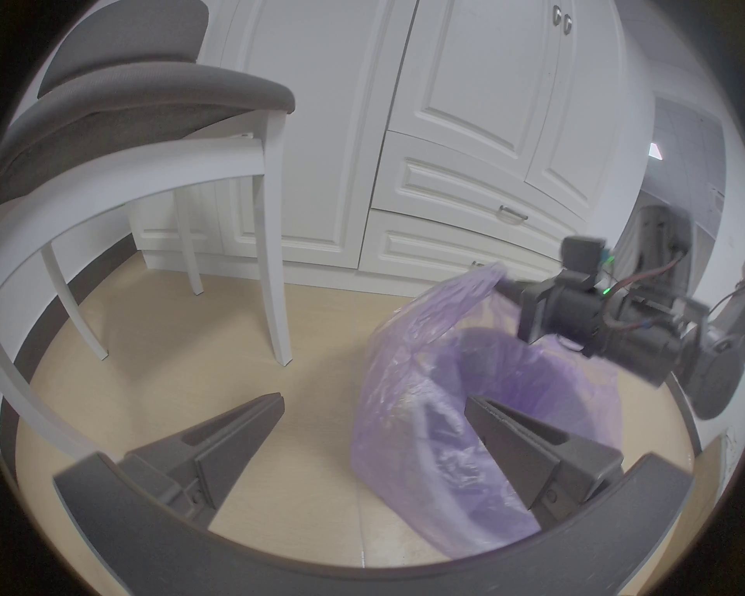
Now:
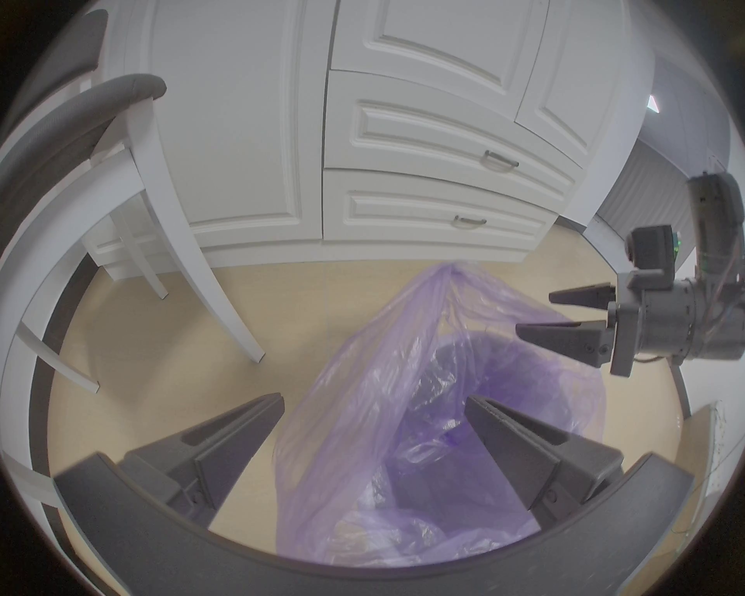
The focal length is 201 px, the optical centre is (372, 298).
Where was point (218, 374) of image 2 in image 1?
[241, 369]
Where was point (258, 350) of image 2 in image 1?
[288, 354]
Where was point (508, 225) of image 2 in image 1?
[518, 273]
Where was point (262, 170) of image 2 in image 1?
[319, 201]
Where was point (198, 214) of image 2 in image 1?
[252, 226]
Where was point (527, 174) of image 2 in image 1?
[535, 227]
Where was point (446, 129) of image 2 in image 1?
[470, 186]
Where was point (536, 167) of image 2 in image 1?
[543, 220]
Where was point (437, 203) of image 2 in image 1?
[458, 249]
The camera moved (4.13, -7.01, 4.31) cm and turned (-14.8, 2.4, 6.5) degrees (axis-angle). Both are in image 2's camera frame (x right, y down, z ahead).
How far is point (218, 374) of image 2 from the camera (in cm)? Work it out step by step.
Same point in image 1: (241, 369)
Lens distortion: too large to triangulate
Depth by eye: about 32.7 cm
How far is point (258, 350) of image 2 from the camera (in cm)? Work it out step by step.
Same point in image 1: (288, 354)
Lens distortion: too large to triangulate
Depth by eye: about 34.4 cm
